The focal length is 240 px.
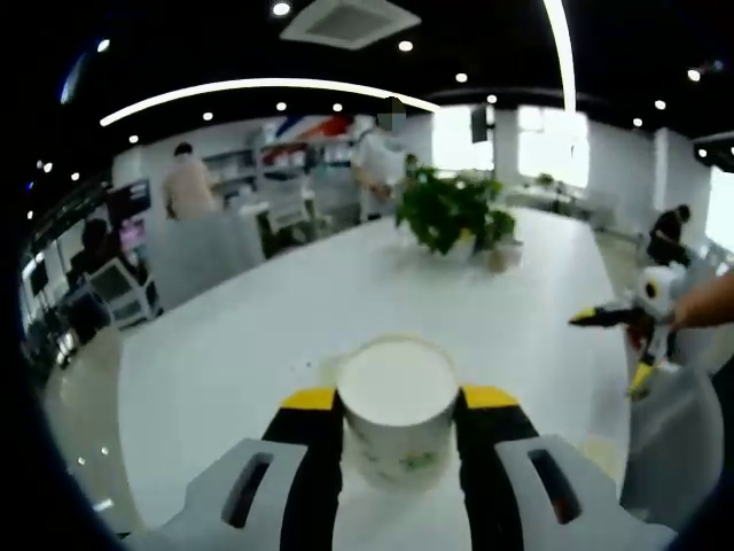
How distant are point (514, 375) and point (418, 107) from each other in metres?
7.05

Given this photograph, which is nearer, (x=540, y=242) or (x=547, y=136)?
(x=540, y=242)

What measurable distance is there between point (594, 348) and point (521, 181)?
546.2 centimetres

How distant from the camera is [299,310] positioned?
23.54 inches

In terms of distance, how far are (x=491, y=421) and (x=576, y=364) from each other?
1.516 ft

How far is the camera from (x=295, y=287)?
707 millimetres

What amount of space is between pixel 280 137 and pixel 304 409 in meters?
5.75

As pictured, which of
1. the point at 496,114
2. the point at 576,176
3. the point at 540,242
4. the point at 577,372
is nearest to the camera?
the point at 577,372

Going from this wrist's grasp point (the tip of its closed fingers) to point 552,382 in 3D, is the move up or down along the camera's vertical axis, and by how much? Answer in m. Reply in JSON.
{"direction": "down", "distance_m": 0.130}

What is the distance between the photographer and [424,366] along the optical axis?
3.98 inches

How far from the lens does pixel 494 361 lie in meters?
0.41

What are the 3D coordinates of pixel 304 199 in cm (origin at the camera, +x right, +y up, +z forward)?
(-105.1, 99.6, 268.8)

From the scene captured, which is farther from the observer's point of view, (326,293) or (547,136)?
(547,136)

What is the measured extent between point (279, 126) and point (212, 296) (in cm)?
519.2

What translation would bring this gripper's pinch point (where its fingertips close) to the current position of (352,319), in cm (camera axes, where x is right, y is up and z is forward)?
(-8.8, -3.6, 43.3)

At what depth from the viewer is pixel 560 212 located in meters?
2.54

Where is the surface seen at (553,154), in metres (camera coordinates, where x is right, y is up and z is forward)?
(3.451, 2.732, 3.862)

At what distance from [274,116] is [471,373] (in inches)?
228.39

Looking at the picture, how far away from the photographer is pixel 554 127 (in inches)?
140.13

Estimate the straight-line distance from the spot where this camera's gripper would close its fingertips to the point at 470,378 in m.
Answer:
0.32

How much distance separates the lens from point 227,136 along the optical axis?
332.9 cm

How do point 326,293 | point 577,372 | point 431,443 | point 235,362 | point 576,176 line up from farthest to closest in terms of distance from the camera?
point 576,176, point 326,293, point 235,362, point 577,372, point 431,443

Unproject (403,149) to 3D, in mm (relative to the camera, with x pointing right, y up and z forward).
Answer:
(73, 870, 1444)

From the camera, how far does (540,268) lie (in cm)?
74.3

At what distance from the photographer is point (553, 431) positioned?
0.858ft

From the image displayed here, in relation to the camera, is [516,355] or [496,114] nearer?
[516,355]

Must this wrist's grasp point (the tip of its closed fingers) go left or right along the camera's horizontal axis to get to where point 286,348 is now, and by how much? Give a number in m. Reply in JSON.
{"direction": "left", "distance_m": 0.222}
